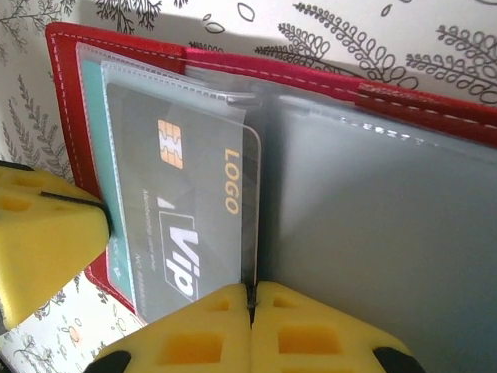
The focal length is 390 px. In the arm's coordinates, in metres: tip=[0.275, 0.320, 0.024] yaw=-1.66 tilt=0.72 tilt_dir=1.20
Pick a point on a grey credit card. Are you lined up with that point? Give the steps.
Grey credit card: pixel (183, 205)
Spot straight below the gripper: (279, 281)
Offset right in the picture ≈ -0.020 m
Offset up in the picture ≈ 0.020 m
Picture right, in the arm's axes = (cos(yaw), sin(yaw)) = (cos(-1.66), sin(-1.66)) = (-0.089, -0.996)
Picture up, in the arm's axes = (-sin(yaw), cos(yaw)) = (0.996, -0.089)
Move = offset right × picture right + offset up × picture up = -0.020 × (-0.089, -0.996) + 0.020 × (0.996, -0.089) = (0.022, 0.018) m
New position = tip + move = (0.275, 0.320) + (0.022, 0.018) = (0.297, 0.338) m
Length of the move = √(0.022² + 0.018²) = 0.028 m
Lined up (within 0.02 m)? 0.028 ≥ 0.02, so no
